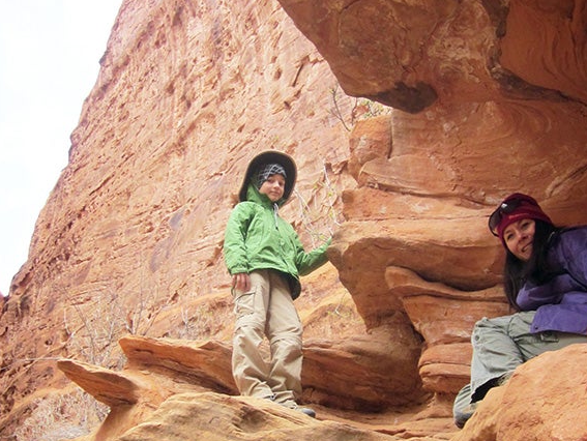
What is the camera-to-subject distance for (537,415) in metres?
3.30

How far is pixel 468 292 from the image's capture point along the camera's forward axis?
6.22 meters

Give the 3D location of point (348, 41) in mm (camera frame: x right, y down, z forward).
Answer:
(431, -1404, 6441)

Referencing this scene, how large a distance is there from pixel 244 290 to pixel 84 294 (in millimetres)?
11808

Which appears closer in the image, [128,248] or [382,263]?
[382,263]

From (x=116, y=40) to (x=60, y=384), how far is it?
13668 mm

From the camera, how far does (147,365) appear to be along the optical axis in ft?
22.9

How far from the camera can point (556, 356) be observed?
351cm

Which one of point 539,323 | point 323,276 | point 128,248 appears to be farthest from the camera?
point 128,248

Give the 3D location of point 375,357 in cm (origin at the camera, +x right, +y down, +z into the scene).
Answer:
(67, 113, 665)

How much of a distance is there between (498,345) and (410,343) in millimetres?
2186

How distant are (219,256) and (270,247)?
23.2 ft

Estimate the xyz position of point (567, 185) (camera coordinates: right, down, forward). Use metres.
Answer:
(2.05, -0.26, 6.10)

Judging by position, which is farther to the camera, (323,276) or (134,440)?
(323,276)

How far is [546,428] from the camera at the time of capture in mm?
3229

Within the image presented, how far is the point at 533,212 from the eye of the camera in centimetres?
513

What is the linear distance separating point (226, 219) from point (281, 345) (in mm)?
7692

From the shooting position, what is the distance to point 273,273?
661cm

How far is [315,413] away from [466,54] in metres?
2.95

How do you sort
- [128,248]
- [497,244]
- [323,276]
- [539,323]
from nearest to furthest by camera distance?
[539,323] → [497,244] → [323,276] → [128,248]

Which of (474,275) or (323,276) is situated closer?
(474,275)

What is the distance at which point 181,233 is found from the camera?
1514 cm

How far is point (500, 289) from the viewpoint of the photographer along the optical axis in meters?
6.14
